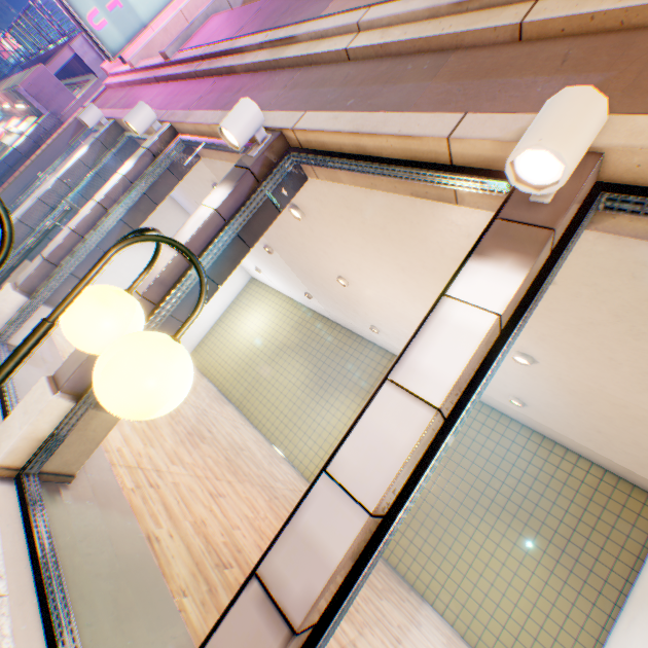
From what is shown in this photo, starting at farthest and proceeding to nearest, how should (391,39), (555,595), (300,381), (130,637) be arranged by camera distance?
1. (300,381)
2. (555,595)
3. (391,39)
4. (130,637)

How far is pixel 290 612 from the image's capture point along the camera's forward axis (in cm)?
143

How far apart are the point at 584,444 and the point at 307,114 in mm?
7513

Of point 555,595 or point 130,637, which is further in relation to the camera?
point 555,595

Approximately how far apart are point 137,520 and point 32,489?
42.0 inches

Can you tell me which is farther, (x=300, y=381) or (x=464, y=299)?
(x=300, y=381)

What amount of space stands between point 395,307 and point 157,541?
5078 millimetres

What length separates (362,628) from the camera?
14.7ft

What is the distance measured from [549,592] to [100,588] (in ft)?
25.3

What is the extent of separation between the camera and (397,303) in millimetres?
6236

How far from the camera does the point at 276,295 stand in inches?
524

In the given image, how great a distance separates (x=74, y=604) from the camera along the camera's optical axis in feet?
7.83

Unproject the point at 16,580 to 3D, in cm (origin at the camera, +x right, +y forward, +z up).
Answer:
(-213, 228, -178)

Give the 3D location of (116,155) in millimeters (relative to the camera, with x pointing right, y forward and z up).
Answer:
(-4566, 7294, 3704)

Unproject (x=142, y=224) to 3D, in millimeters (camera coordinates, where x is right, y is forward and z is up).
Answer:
(-5896, 10736, 3223)

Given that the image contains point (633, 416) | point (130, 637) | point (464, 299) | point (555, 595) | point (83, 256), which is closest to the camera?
point (464, 299)

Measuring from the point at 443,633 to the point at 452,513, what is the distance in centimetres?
211

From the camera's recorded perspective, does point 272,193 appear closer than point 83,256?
Yes

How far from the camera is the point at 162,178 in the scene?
217 inches

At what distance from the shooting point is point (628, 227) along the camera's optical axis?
2076mm

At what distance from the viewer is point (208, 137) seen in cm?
486

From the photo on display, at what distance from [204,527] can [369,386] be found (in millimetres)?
6317

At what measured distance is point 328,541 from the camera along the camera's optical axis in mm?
1495
